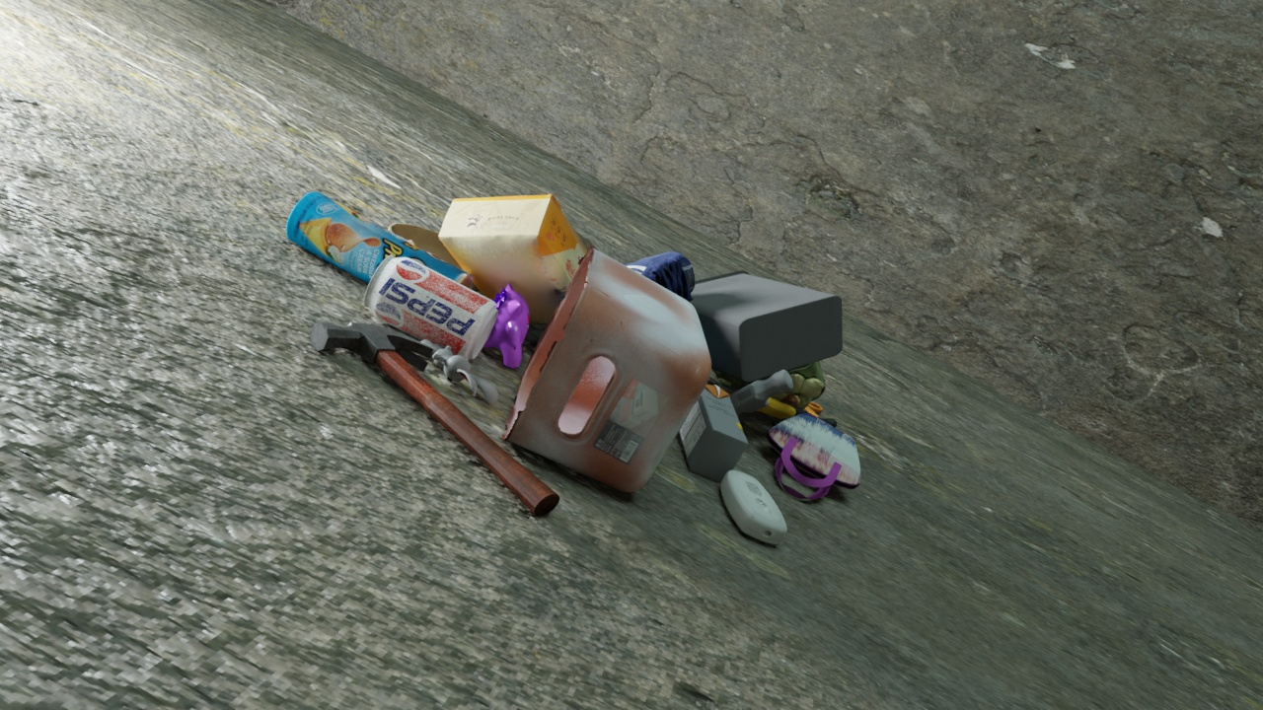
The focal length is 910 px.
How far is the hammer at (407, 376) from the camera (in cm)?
86.5
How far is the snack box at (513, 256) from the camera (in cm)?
115.3
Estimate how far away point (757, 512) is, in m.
0.999
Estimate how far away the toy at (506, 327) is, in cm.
109.6
